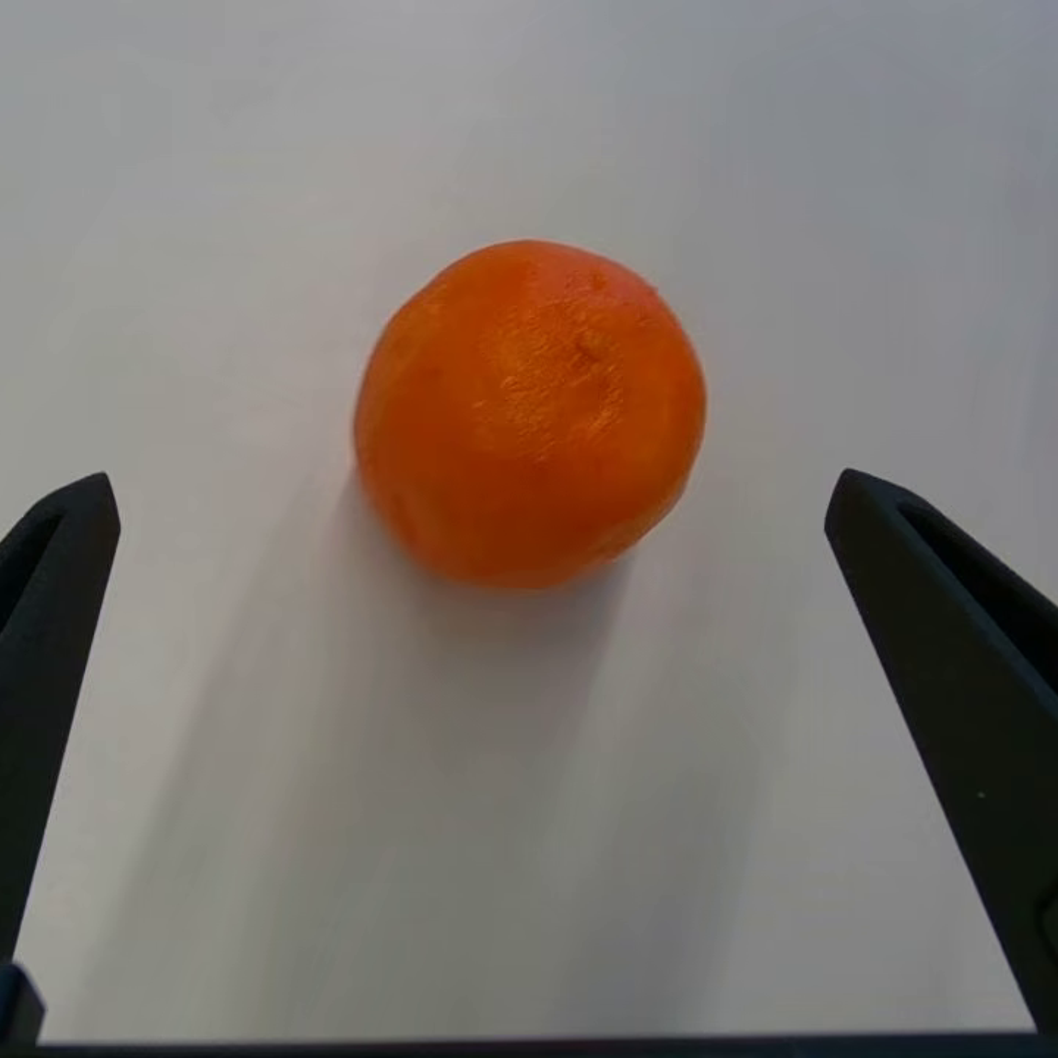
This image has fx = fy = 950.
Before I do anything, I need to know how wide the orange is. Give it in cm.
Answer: Best guess: 7.4 centimetres.
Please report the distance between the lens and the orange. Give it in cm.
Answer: Its depth is about 17.9 centimetres.
